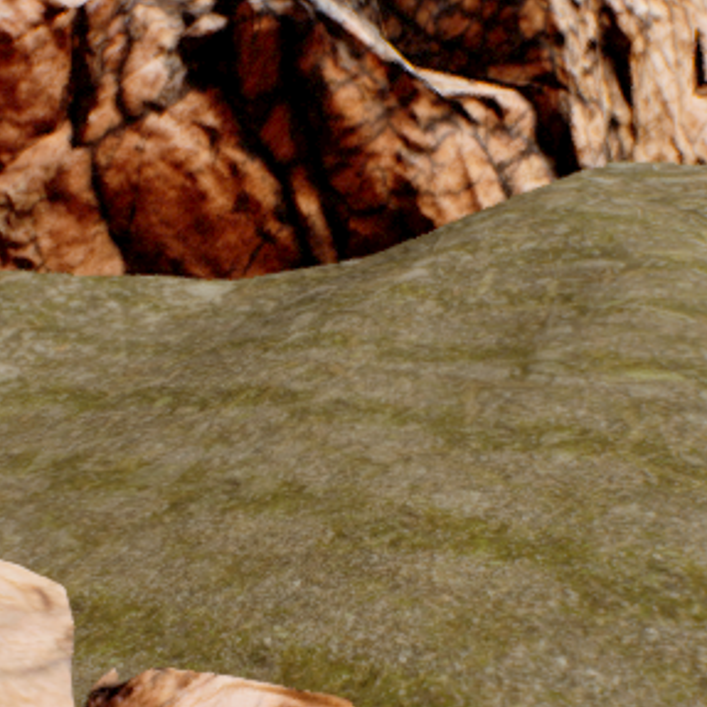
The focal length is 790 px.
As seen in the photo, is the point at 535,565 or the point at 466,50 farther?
the point at 466,50

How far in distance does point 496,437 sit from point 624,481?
2242mm

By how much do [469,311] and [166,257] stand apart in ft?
42.0

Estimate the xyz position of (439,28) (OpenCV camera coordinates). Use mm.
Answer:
(2766, -10898, 29857)

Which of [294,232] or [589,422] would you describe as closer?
[589,422]

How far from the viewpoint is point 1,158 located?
28.1 m

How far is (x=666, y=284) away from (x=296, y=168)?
13394 millimetres

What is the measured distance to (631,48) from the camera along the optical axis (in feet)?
106

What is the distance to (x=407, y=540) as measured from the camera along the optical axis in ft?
30.5

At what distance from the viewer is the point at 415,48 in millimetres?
29985

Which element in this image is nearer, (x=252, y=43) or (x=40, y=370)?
(x=40, y=370)

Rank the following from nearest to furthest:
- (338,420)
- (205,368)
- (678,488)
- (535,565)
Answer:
(535,565)
(678,488)
(338,420)
(205,368)

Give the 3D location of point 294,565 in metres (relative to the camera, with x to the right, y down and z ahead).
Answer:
(-0.72, 2.53, 9.04)

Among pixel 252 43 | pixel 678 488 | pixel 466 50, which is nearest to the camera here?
pixel 678 488

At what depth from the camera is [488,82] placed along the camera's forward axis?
29051 mm

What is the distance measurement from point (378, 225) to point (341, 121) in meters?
3.43

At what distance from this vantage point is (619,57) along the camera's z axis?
32015 millimetres

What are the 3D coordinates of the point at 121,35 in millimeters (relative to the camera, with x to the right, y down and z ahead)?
(-7850, -10322, 27639)

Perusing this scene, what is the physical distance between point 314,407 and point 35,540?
532 cm

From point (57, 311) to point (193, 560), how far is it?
16.7 meters

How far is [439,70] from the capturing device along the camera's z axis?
97.6 ft

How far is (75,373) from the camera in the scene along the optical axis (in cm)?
2000

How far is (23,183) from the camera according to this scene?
88.0 ft
